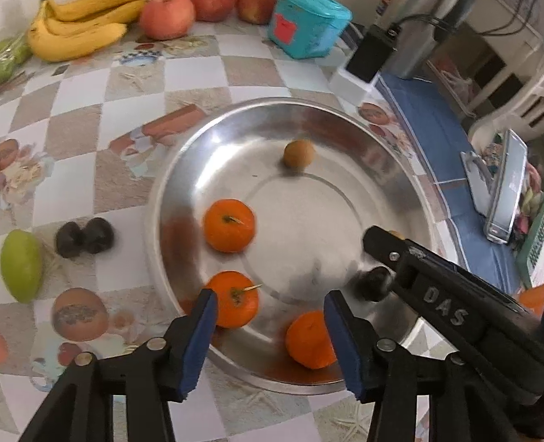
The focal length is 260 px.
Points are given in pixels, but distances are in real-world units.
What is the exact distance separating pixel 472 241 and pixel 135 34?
1.757ft

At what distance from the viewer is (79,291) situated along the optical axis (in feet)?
0.476

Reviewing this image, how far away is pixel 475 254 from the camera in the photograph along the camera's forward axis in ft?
0.856

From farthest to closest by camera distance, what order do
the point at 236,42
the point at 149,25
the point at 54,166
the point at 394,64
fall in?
the point at 394,64
the point at 236,42
the point at 149,25
the point at 54,166

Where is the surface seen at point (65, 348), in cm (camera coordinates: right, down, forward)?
(-15.0, 9.2, 12.5)

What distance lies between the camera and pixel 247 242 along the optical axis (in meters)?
0.171

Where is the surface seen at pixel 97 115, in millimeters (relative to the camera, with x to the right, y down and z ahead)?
(-169, -104, 193)

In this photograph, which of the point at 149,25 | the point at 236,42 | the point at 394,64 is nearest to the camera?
the point at 149,25

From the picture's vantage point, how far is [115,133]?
193mm

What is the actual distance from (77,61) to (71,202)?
0.210m

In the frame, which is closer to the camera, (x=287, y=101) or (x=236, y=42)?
(x=287, y=101)

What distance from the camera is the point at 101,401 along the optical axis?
0.165 feet

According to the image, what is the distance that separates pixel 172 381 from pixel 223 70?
28.7 cm

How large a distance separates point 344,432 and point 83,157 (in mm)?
323

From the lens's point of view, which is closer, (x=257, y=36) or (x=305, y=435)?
(x=305, y=435)

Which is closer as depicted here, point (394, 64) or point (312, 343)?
point (312, 343)

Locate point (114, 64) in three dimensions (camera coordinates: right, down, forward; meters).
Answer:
(-0.183, -0.186, 0.219)

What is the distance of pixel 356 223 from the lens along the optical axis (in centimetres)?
22.3

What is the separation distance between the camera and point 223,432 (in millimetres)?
135

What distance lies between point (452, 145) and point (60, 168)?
1.676 feet

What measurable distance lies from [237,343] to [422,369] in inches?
4.65

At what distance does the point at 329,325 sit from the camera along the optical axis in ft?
0.355

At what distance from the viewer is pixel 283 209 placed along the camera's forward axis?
209 mm
